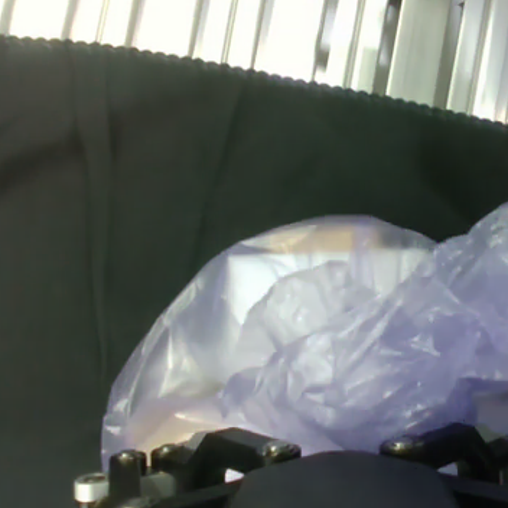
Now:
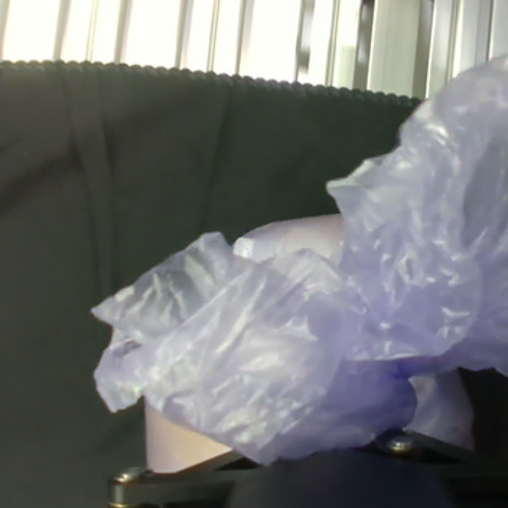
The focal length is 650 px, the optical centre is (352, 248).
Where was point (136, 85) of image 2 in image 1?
[146, 72]
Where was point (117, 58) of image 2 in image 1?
[128, 41]
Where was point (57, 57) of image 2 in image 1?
[65, 35]
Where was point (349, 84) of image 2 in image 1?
[369, 88]
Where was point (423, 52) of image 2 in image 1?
[449, 60]
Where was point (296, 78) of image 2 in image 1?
[313, 77]
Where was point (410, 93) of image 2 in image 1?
[431, 101]
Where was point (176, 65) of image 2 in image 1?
[189, 54]
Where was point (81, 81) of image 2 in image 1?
[89, 63]
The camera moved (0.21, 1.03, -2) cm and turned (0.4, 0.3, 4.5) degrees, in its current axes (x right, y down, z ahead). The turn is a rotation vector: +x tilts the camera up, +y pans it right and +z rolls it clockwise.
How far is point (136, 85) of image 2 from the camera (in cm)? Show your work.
Same point in image 1: (146, 72)
Lens distortion: small
With the camera's turn undone = (146, 72) rotated by (-0.4, -0.3, -4.5) degrees = (130, 93)
Disparity in y = 93 - 85 = 8 px, too small to triangulate
Estimated depth ~ 43.0 cm
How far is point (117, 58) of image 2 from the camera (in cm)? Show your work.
Same point in image 1: (128, 41)
Lens distortion: small
With the camera's turn undone = (128, 41) rotated by (-0.4, -0.3, -4.5) degrees = (109, 64)
Disparity in x = 109 - 117 = -8 px, too small to triangulate
Estimated depth ~ 43.3 cm
